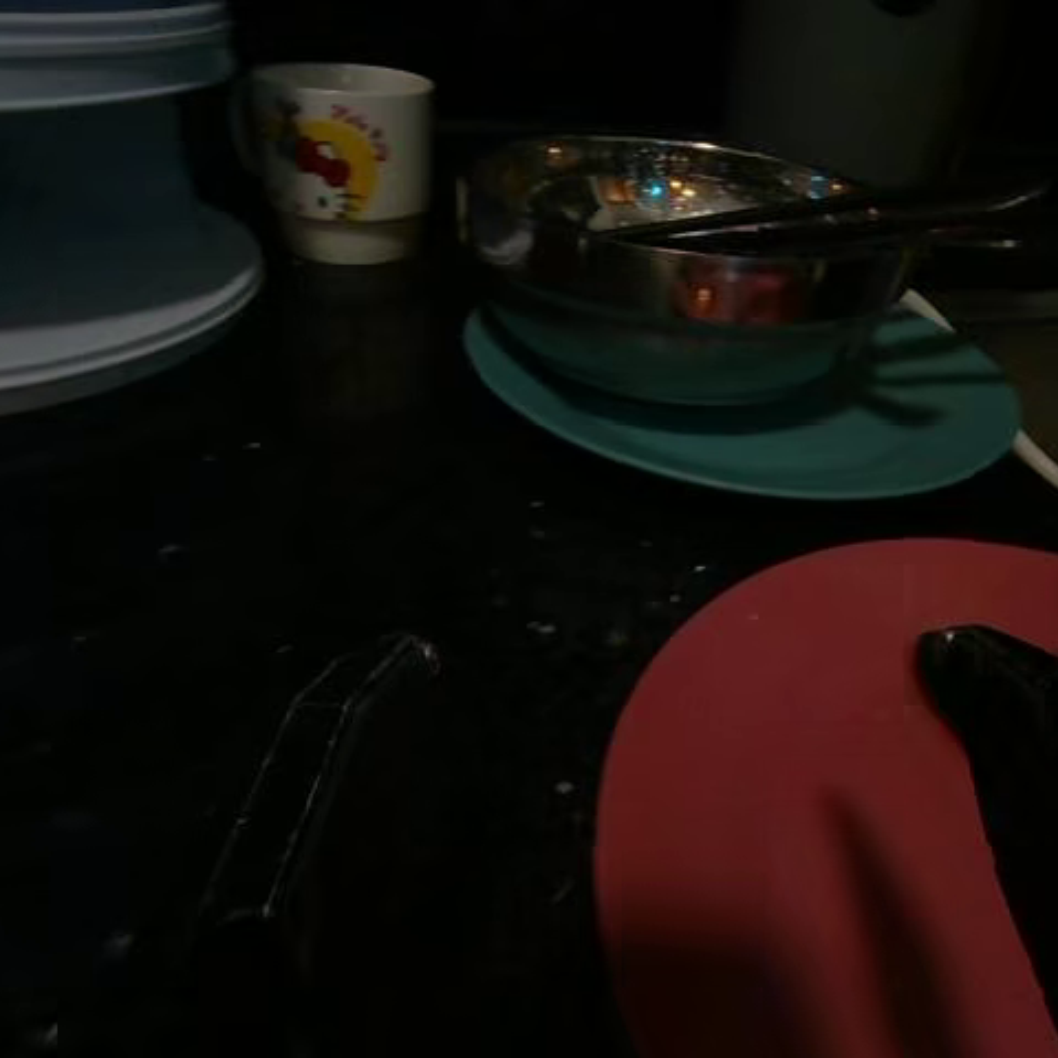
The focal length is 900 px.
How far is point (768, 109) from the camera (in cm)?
44.9
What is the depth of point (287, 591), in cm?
24.4
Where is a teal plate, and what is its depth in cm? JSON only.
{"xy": [918, 417], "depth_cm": 35.7}
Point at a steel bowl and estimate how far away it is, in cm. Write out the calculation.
Position in the image: (668, 325)
Edges: (480, 254), (897, 291)
Apparent size = √((897 - 480)² + (291 - 254)²) = 419 px
Actual size ≈ 14.8 cm
Distance = focal length × actual size / apparent size = 900 × 14.8 / 419 = 31.8 cm
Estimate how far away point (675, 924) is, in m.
0.162
